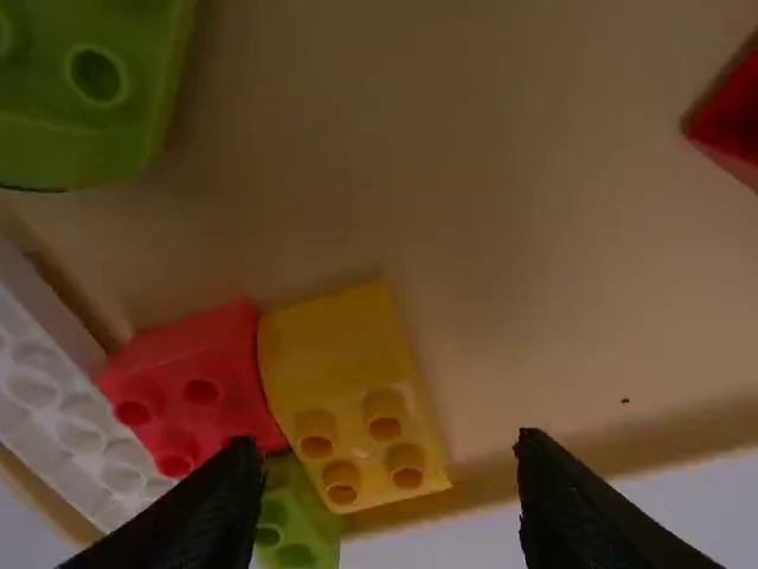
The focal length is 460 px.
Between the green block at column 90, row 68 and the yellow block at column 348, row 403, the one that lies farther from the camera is the yellow block.
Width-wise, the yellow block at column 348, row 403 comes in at 3.2 centimeters.
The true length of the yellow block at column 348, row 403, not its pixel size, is 5.4 centimeters.
